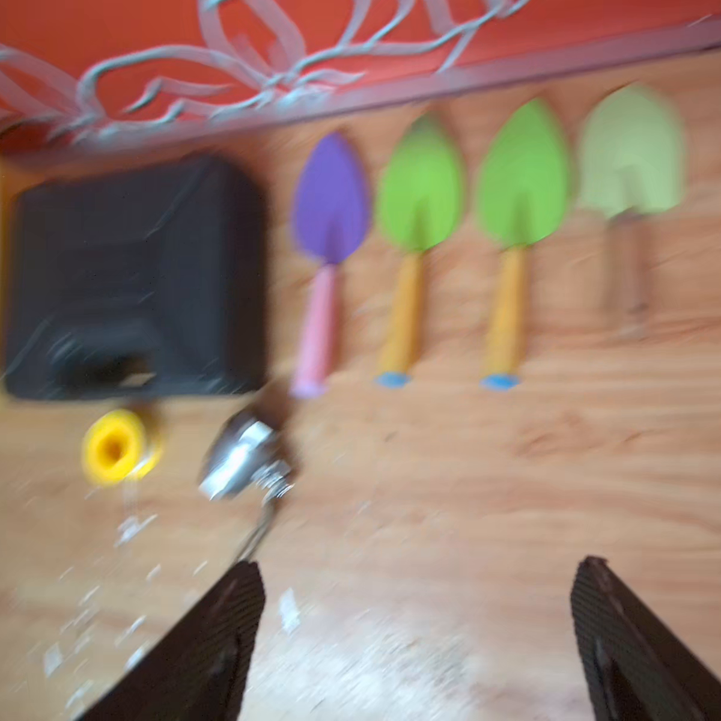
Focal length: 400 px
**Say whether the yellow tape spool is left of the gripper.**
yes

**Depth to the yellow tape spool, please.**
~38.1 cm

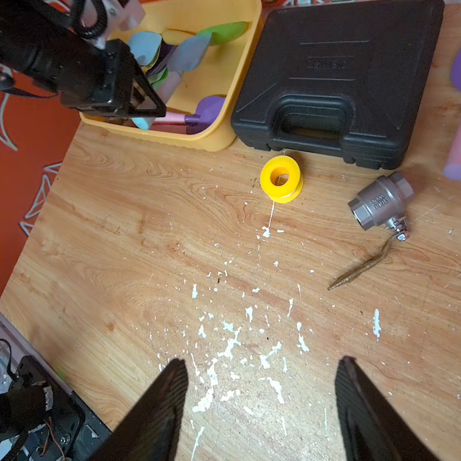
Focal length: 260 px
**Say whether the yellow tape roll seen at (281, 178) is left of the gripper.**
no

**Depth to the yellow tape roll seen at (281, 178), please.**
~38.7 cm

